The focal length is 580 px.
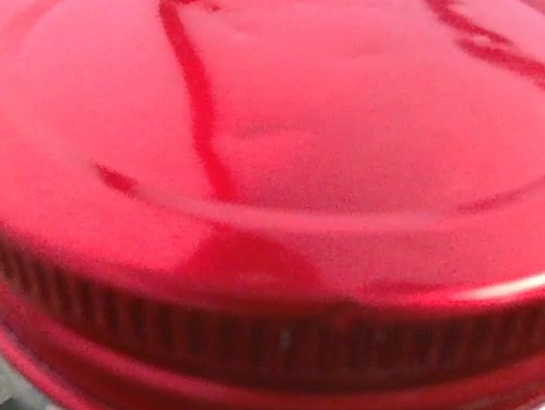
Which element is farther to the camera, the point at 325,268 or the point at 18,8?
the point at 18,8

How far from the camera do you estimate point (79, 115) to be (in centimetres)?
4.8

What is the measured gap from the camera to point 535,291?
0.039 m

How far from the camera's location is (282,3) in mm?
64

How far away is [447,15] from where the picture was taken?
0.210 ft

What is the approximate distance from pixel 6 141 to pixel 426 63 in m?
0.039

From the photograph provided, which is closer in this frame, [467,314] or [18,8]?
[467,314]

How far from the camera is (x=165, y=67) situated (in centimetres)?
5.4

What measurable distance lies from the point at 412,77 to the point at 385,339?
2.6 centimetres

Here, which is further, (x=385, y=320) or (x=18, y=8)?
(x=18, y=8)

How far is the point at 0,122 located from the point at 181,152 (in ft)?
0.051

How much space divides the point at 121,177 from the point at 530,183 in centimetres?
3.1

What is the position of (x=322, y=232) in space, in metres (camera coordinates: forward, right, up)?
(0.041, 0.004, -0.002)

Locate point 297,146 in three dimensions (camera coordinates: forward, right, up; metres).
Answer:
(0.047, 0.002, 0.005)

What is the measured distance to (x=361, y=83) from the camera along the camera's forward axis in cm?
5.4

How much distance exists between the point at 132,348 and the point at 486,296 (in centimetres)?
2.5

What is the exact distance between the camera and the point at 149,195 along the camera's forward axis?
42 millimetres

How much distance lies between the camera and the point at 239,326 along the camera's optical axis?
0.039 metres

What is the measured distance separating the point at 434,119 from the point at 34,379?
0.134ft

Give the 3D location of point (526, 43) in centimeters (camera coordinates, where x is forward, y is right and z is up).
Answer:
(6.0, 2.6, 1.7)

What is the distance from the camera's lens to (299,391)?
0.139 ft
